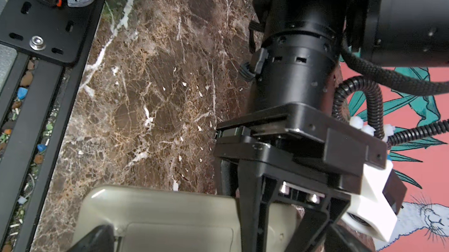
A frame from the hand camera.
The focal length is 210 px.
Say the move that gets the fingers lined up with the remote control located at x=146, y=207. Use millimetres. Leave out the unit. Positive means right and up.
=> (-33, +3)
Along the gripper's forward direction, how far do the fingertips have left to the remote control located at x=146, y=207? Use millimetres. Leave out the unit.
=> 13
